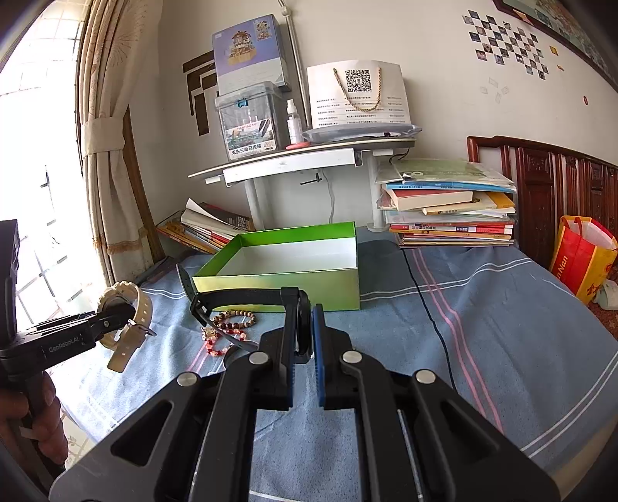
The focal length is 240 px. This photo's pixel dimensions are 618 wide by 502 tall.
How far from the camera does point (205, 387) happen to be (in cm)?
6.1

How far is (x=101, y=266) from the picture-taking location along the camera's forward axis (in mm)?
439

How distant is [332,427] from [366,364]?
0.18m

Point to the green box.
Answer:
[278,286]

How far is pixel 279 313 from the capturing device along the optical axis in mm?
373

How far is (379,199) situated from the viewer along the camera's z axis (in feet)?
1.90

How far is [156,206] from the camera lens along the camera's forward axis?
0.64 metres

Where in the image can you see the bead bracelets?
(232, 323)

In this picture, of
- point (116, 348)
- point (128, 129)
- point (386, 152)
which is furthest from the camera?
point (128, 129)

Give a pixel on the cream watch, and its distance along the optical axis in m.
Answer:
[143,309], 0.156 m

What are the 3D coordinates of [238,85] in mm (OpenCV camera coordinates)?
(-185, -453, 517)

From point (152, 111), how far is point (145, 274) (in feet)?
1.79

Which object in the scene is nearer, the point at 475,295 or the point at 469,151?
the point at 475,295

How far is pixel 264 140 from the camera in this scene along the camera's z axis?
514 mm

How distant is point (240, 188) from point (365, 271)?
49.5cm

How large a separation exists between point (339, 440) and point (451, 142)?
0.76m

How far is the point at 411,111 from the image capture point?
0.55 meters

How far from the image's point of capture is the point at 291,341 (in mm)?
86

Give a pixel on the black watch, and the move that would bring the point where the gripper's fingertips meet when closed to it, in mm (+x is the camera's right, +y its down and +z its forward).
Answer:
(240,299), offset (-41, -7, 11)

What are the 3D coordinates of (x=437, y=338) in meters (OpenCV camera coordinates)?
(0.168, 0.111, 0.255)

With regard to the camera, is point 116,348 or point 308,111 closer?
point 116,348
